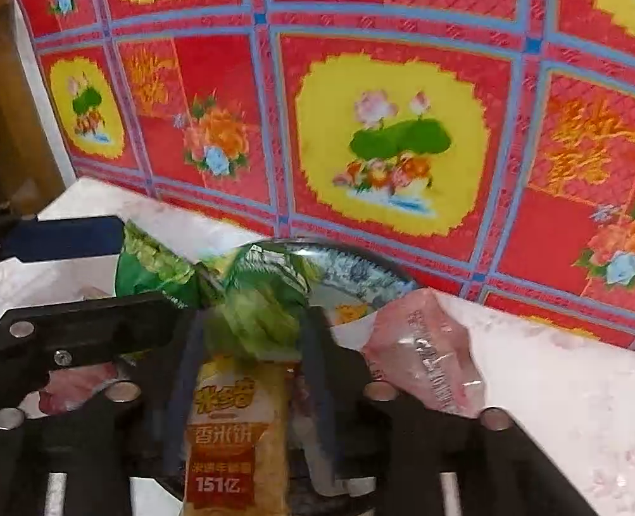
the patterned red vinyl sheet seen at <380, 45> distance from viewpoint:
0.175 metres.
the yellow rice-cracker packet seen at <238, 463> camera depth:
0.125 metres.
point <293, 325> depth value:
0.142 metres.
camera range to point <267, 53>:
0.204 metres.
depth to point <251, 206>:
0.299 metres.
